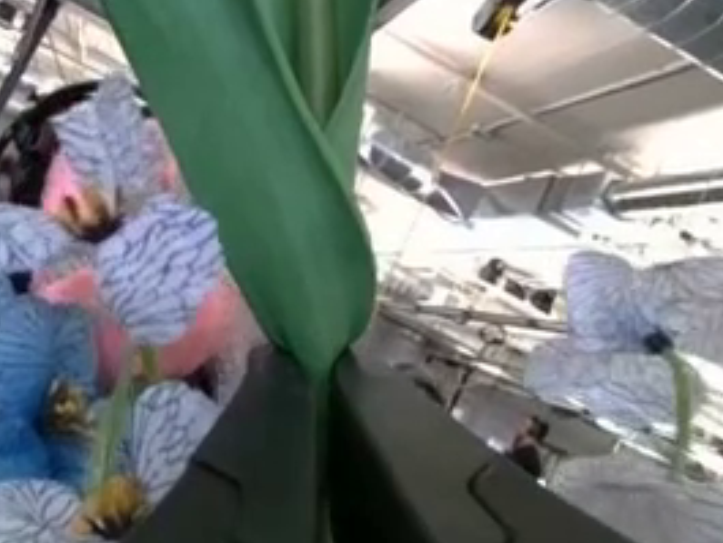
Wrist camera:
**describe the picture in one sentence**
A dark gripper holds a green leafy stem, with pale purple-veined, pink and blue flowers around it and a bright industrial-looking ceiling behind.

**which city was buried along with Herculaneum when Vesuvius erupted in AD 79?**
Pompeii was buried in that eruption.

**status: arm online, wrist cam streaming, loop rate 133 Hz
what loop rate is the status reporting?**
The loop rate is 133 Hz.

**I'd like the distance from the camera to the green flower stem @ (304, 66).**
Approximately 0.103 metres

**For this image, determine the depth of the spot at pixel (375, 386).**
Approximately 0.094 metres

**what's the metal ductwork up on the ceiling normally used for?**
moving air for ventilation

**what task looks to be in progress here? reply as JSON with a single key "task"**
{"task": "handling or arranging flowers"}

